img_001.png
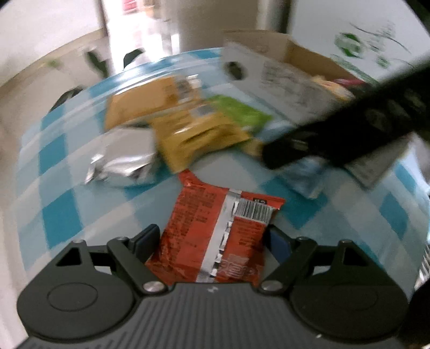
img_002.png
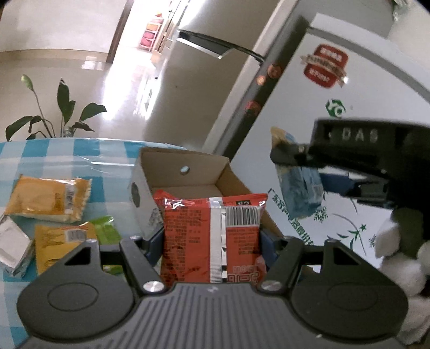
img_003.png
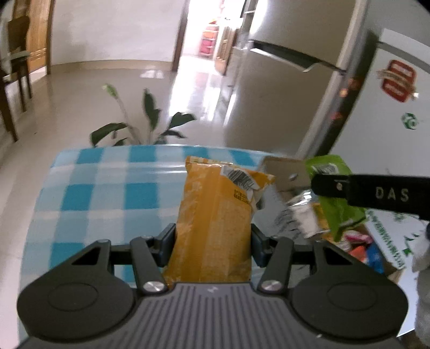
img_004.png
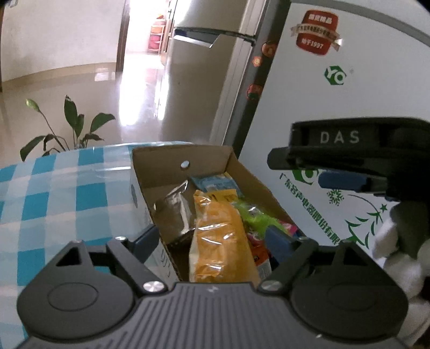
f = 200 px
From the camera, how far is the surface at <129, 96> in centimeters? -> Approx. 146.7 cm
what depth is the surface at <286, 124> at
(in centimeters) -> Approx. 35.3 cm
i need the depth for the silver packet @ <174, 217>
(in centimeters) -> Approx. 23.5 cm
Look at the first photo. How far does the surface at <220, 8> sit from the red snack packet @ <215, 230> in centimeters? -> Approx. 63.4 cm
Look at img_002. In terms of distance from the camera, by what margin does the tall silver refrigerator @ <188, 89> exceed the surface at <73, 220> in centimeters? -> Approx. 37.4 cm
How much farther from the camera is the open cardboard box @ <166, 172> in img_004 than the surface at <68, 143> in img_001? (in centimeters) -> 10.4 cm
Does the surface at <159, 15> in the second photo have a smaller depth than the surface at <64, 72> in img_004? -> No
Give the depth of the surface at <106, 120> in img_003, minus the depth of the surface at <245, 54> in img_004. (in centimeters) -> 66.2 cm
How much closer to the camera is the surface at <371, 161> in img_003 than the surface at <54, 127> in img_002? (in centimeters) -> 41.9 cm
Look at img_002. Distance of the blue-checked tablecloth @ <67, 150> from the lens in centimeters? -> Approx. 29.7 cm
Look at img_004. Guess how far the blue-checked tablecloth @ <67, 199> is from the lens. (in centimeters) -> Approx. 26.4 cm
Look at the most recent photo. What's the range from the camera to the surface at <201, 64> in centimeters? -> Approx. 46.5 cm
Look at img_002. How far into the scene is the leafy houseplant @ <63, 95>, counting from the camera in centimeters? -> Approx. 48.5 cm
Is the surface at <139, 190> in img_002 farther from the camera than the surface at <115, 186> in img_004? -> No
